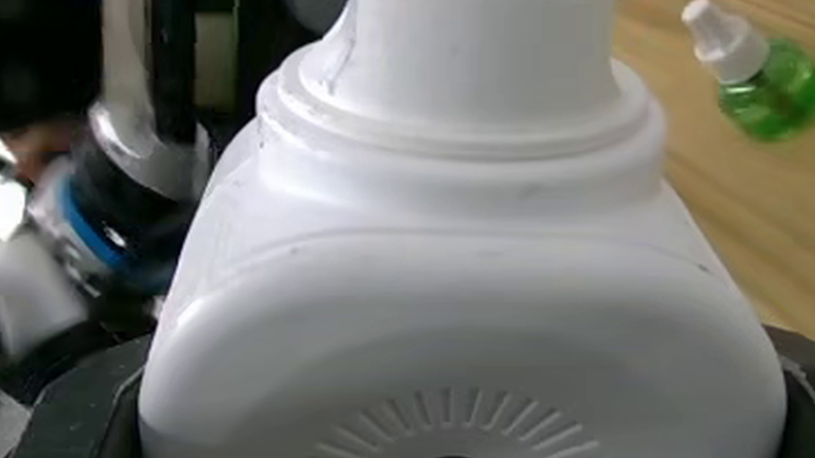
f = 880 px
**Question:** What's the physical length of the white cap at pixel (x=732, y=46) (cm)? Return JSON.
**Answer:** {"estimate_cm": 4.6}

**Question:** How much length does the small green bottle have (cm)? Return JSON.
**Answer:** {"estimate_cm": 8.0}

